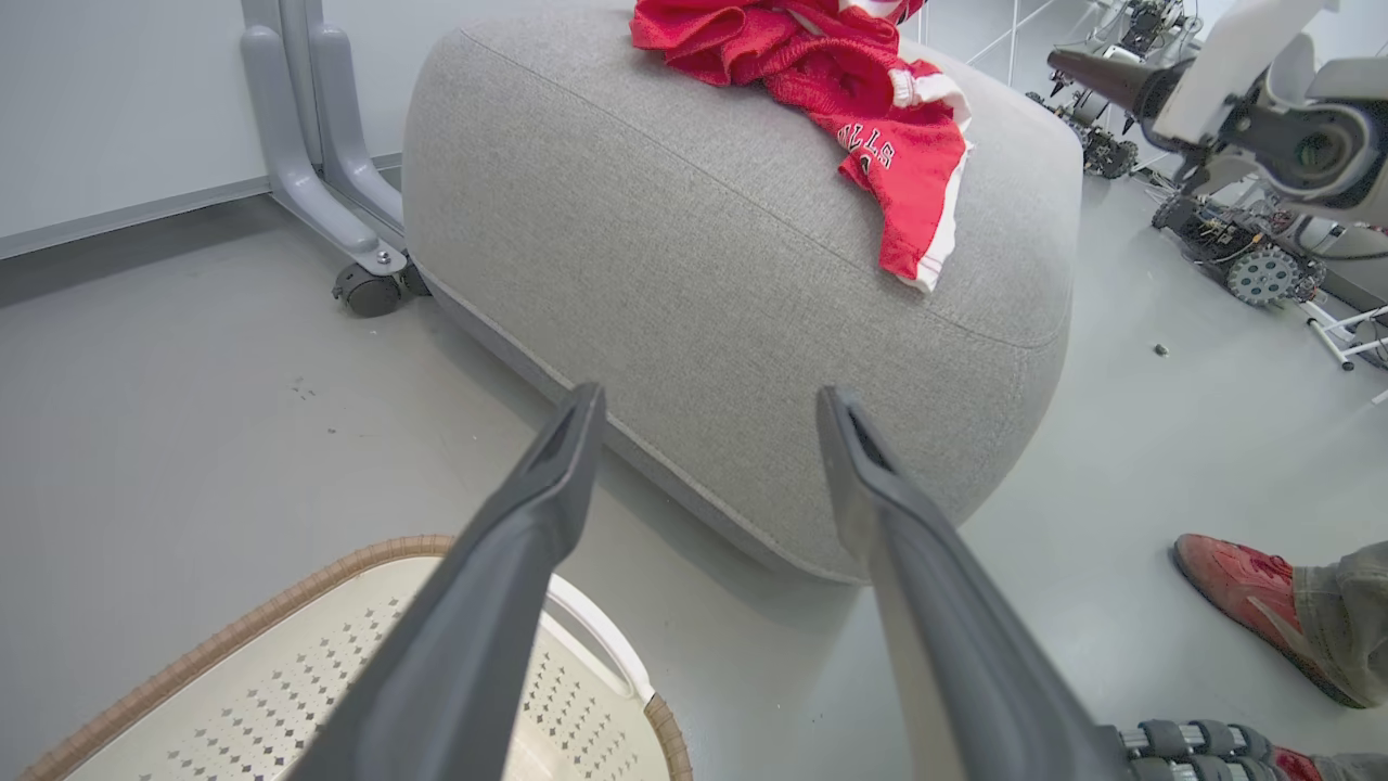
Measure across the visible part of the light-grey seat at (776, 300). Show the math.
Physical size ~ 53.8 cm
Endpoints: (412, 254), (1065, 338)
Apparent size = sqrt((1065 - 412)**2 + (338 - 254)**2) = 658 px
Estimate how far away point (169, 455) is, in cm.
43.0
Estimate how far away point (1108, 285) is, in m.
1.430
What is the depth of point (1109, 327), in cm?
122.9
